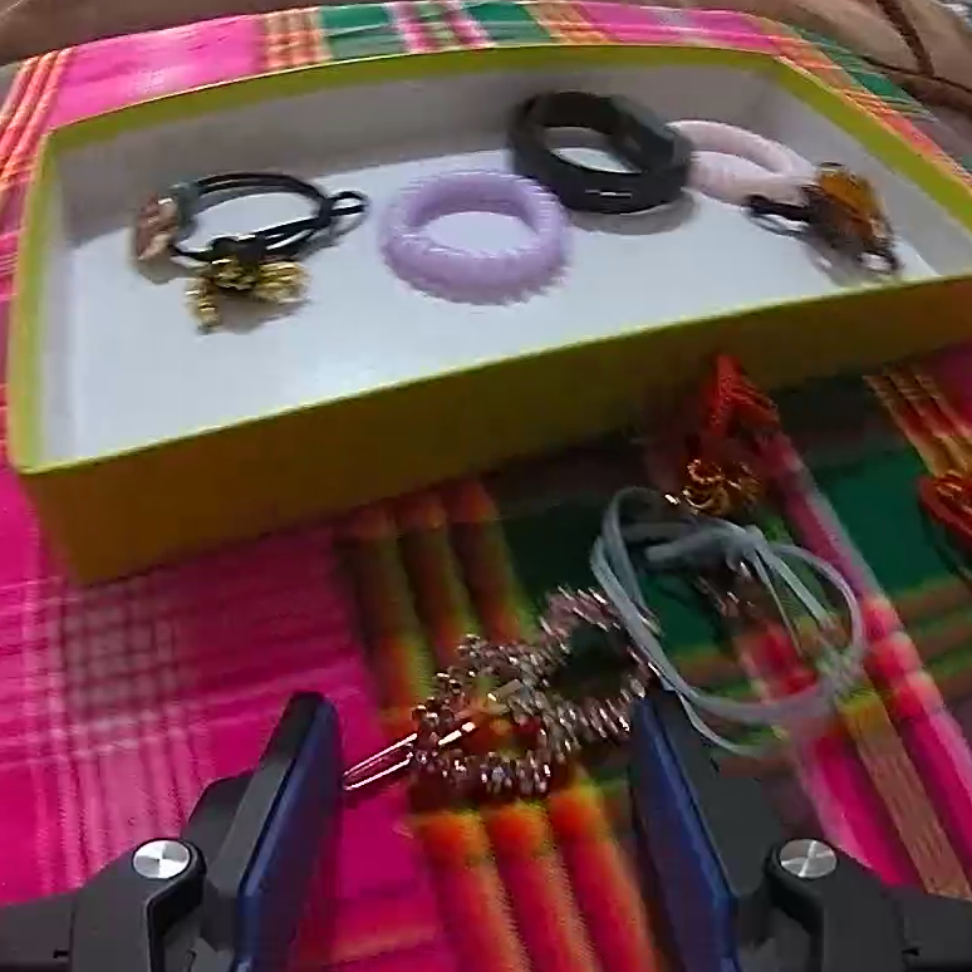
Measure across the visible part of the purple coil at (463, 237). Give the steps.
Real span ≈ 5.0 cm
Edge pixels: (382, 237), (567, 237)
Span in the image = 567 − 382 = 185 px
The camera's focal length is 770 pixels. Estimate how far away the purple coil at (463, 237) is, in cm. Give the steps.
Distance from the camera = focal length × real span ÷ span in the image = 770 × 5.0 ÷ 185 = 20.8 cm
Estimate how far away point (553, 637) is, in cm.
13.9
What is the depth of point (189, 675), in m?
0.129
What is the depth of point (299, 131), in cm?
22.2
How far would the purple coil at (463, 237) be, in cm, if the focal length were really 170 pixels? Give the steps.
Distance from the camera = focal length × real span ÷ span in the image = 170 × 5.0 ÷ 185 = 4.6 cm
